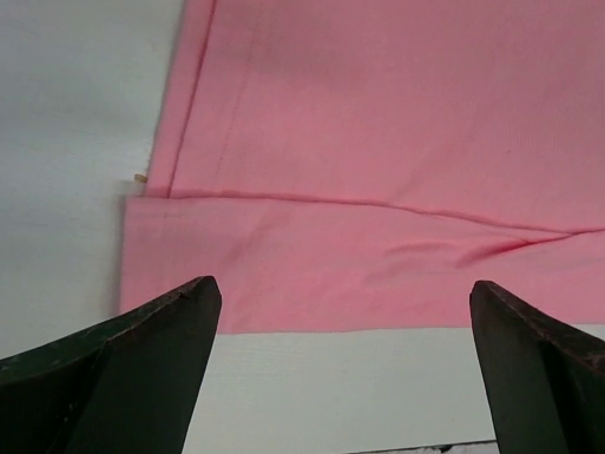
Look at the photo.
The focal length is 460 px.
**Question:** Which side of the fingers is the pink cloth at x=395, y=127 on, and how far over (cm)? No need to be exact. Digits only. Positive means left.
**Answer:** -2

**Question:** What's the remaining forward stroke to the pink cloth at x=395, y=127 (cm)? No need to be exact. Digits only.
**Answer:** 11

